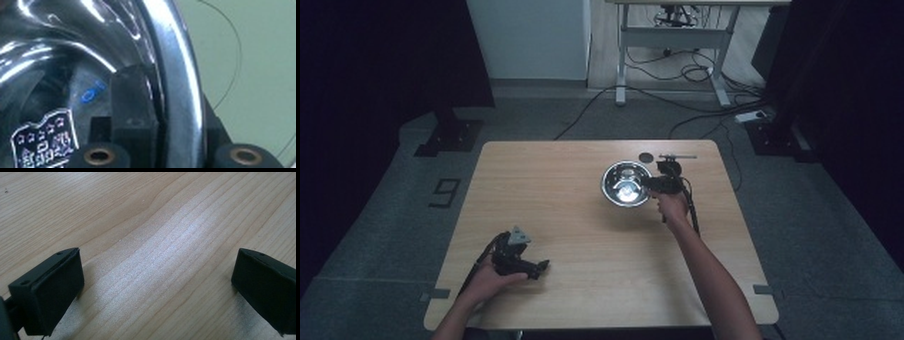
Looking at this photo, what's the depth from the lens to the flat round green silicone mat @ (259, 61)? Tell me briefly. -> About 182 millimetres.
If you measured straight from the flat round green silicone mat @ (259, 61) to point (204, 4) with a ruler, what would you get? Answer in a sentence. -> I'd say 47 millimetres.
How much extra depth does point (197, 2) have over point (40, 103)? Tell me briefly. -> Close to 37 millimetres.
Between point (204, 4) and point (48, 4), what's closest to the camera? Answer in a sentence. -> That would be point (48, 4).
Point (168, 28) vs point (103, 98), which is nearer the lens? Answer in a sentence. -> That would be point (168, 28).
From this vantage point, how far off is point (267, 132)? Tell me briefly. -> Around 167 millimetres.
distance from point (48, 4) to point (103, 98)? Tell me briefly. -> 49 millimetres
